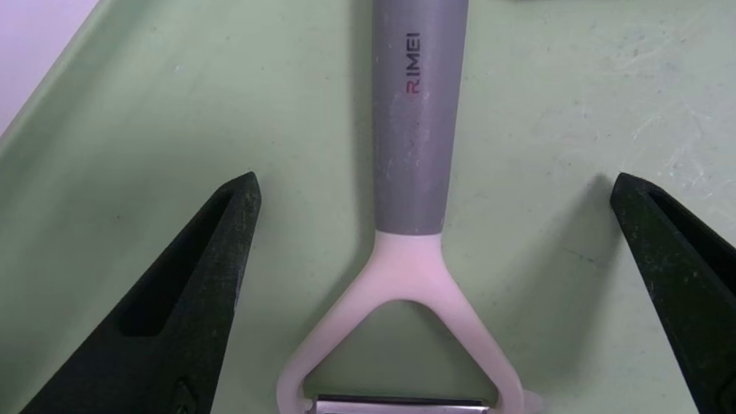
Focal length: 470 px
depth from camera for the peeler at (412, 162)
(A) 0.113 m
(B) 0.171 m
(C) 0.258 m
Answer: A
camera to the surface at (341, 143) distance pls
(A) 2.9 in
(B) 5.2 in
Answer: B
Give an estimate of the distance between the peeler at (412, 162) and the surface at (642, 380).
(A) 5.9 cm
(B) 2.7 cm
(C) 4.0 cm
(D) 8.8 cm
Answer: D
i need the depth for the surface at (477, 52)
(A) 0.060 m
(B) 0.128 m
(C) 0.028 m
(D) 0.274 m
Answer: B
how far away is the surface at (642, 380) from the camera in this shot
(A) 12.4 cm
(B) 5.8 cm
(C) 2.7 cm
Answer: A
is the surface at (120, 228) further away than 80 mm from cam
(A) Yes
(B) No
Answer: A
